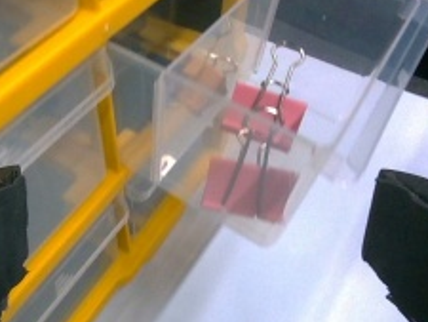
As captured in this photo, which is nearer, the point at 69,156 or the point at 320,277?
the point at 69,156

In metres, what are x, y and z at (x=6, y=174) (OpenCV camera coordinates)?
(-0.046, 0.003, 0.087)

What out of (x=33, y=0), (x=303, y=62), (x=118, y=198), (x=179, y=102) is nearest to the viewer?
(x=33, y=0)

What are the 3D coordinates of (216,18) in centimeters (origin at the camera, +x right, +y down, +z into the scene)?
(0.0, -9.1, 27.0)

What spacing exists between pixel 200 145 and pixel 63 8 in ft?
0.254

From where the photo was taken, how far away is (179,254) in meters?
0.324

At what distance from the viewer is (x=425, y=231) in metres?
0.082

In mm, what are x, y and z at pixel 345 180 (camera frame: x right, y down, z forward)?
(44, 7, 148)

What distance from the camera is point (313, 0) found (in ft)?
0.757

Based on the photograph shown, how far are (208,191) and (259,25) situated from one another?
0.321 feet

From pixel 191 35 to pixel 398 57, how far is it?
0.148 m

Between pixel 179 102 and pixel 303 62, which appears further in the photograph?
pixel 303 62

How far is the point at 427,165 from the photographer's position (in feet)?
1.366

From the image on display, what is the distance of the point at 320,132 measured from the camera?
259 millimetres

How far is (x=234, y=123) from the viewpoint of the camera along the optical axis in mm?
161

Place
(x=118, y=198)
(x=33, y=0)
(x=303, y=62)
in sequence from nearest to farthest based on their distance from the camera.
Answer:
(x=33, y=0), (x=118, y=198), (x=303, y=62)

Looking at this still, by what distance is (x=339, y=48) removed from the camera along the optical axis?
0.788 ft

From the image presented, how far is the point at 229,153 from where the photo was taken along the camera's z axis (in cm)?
17.4

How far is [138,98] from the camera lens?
0.174 meters

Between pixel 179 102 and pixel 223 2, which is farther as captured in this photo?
pixel 223 2

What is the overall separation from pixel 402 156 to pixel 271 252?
0.172 m

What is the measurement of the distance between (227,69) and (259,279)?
0.175 m

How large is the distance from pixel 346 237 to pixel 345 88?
15.0cm
